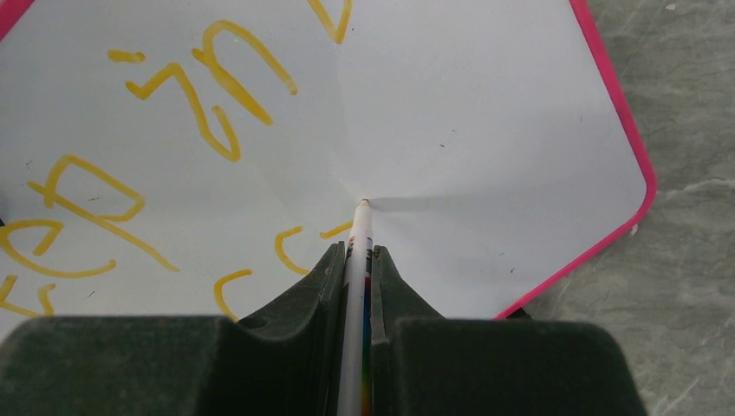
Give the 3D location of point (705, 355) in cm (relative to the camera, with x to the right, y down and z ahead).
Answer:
(20.9, 9.4, 23.5)

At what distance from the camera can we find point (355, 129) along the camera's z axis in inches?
6.63

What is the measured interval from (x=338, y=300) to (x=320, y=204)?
98 millimetres

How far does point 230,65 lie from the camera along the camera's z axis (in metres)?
0.147

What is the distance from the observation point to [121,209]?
0.168 m

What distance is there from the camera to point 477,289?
0.230 metres

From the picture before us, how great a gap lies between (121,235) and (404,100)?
0.474 ft

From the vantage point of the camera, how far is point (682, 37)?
0.250 m

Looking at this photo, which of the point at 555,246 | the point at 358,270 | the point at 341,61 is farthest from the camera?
the point at 555,246

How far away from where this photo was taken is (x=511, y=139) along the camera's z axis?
0.184m

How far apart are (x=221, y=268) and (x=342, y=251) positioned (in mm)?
93

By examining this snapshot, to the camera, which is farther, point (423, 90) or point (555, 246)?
point (555, 246)

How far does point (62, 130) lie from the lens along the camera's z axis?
0.484 ft

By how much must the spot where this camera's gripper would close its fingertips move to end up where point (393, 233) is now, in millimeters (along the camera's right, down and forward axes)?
(16, -4, 50)

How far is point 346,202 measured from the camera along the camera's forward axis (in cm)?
18.5

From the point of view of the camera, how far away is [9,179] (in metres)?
0.153

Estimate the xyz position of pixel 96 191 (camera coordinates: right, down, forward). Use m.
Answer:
(-0.121, -0.007, 0.162)

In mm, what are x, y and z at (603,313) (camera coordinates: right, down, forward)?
(155, 72, 252)

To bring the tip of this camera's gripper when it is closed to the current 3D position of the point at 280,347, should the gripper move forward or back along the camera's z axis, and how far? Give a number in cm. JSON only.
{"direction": "back", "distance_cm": 10.6}

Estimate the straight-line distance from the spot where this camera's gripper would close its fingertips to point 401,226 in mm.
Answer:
53

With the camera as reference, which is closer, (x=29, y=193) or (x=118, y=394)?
(x=118, y=394)

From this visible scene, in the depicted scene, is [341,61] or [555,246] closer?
[341,61]

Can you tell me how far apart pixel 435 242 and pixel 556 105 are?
0.091m

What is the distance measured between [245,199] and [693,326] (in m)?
0.283

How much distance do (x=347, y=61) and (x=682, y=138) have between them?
0.771ft

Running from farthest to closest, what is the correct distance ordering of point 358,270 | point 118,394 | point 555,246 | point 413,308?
point 555,246
point 358,270
point 413,308
point 118,394

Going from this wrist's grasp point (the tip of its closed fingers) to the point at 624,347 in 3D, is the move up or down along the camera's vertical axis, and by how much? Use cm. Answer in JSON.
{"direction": "down", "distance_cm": 7.5}
